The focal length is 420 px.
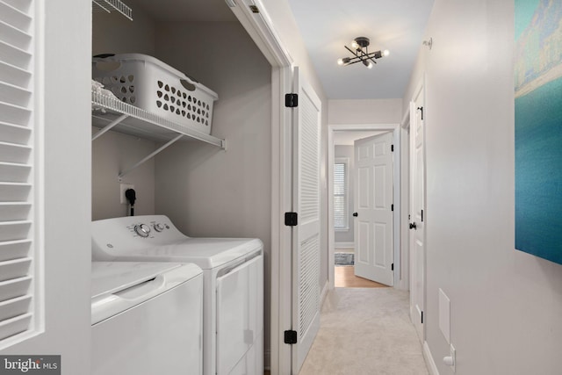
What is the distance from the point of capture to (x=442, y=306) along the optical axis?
7.88 ft

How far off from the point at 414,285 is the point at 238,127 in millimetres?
2308

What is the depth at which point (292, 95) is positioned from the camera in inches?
107

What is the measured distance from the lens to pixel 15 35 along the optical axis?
0.58 meters

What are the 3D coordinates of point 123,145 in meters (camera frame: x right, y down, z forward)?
(-0.89, -0.24, 2.36)

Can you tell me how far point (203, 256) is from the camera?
1743mm

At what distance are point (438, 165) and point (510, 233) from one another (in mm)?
1334

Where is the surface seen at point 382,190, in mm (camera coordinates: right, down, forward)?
(1382, 36, 5707)

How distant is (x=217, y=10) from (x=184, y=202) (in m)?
1.23

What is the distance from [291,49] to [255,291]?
164 centimetres

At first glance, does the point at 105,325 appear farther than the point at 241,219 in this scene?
No

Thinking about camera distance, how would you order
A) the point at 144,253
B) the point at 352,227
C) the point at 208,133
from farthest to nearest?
the point at 352,227, the point at 208,133, the point at 144,253

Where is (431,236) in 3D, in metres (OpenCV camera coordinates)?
(1.00, 0.33, 2.78)

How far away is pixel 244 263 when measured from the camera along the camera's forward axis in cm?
219

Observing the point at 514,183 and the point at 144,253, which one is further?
the point at 144,253

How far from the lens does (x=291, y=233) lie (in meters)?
2.67

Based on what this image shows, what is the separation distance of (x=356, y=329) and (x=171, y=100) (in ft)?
8.49

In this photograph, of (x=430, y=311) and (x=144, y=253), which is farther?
(x=430, y=311)

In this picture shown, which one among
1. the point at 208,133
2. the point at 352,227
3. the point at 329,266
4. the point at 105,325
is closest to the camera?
the point at 105,325

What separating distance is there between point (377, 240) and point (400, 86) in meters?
2.14

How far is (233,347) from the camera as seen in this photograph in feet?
6.30

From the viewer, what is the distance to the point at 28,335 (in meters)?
0.60

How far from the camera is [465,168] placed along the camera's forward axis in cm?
186
